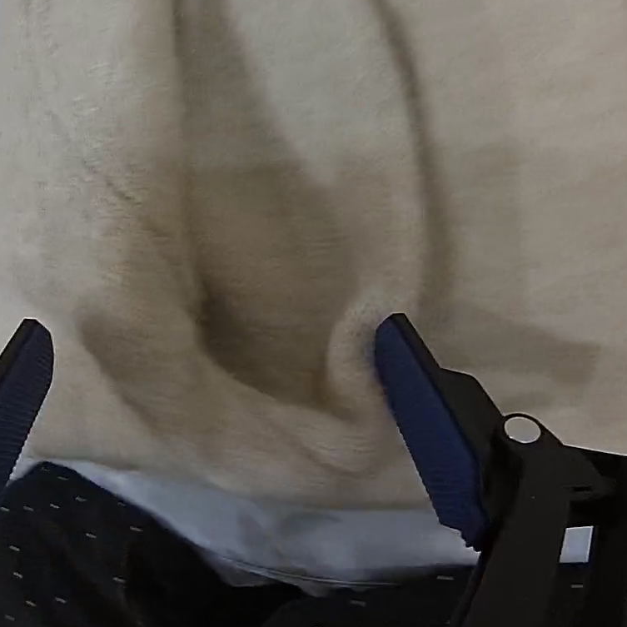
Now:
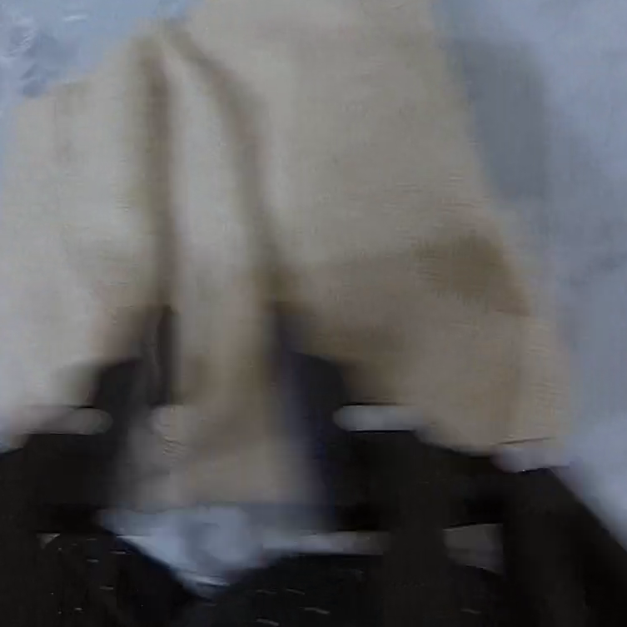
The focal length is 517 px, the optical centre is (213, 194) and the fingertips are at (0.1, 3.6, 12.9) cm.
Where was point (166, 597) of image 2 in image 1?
[203, 596]
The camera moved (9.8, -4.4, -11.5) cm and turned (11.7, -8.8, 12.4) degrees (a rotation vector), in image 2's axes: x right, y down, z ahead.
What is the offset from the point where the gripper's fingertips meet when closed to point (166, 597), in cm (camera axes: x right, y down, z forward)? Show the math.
Match in image 1: (203, 596)
Lens distortion: too large to triangulate
Depth by eye ≈ 26.2 cm
Right of the camera ≈ -3.1 cm
Down from the camera ≈ 26.4 cm
From the fingertips = (right, down, depth) − fingertips = (-3.1, 26.4, 26.2) − (0.1, 3.6, 12.9) = (-3.2, 22.8, 13.3) cm
Between the fingers? no
